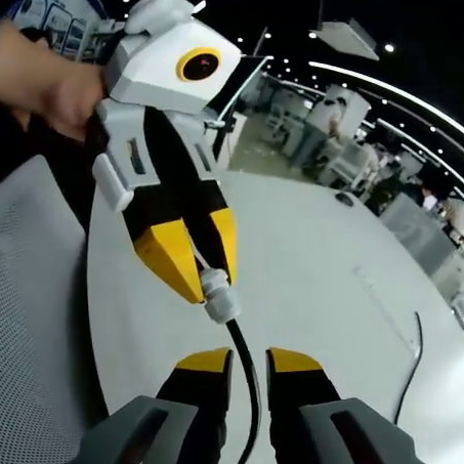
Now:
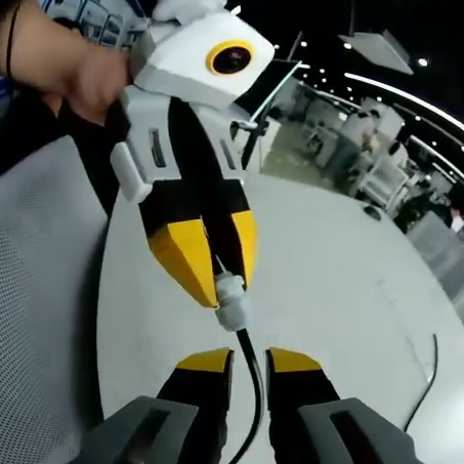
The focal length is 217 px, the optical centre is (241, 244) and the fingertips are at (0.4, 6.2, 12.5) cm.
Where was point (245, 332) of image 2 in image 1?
[235, 323]
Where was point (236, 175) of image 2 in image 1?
[212, 176]
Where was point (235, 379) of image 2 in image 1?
[233, 378]
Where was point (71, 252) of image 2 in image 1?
[56, 268]
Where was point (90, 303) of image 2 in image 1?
[81, 308]
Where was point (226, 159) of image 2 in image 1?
[202, 161]
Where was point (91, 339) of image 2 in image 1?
[86, 341]
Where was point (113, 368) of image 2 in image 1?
[110, 368]
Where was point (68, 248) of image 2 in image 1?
[52, 265]
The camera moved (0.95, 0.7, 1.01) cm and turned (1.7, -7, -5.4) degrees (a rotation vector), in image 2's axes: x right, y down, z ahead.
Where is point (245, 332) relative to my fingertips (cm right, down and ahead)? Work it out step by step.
In image 1: (235, 323)
Lens distortion: small
With the camera's turn undone = (235, 323) rotated by (-1.7, 7, 5.4) degrees = (254, 331)
Parallax in x = 254 - 245 = 9 px, too small to triangulate
Depth ~ 11.6 cm
Right of the camera ~ 0.3 cm
Down from the camera ~ 5.0 cm
Offset = (right, down, depth) - fingertips = (0.3, 5.0, 11.6) - (0.4, 6.2, 12.5) = (-0.1, -1.2, -0.9) cm
Between the fingers? maybe
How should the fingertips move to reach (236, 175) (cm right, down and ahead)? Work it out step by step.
In image 1: (212, 176)
Lens distortion: small
With the camera's turn undone = (212, 176) rotated by (-1.7, 7, 5.4) degrees = (245, 182)
Parallax in x = 245 - 236 = 9 px, too small to triangulate
Depth ~ 13.4 cm
Right of the camera = (x - centre x) * depth / focal length = (236 - 241) * 13.4 / 217 = -0.3 cm
Down from the camera = (y - centre y) * depth / focal length = (175 - 244) * 13.4 / 217 = -4.3 cm
Offset = (right, down, depth) - fingertips = (-0.3, -4.3, 13.4) - (0.4, 6.2, 12.5) = (-0.7, -10.5, 0.9) cm
Between the fingers? no
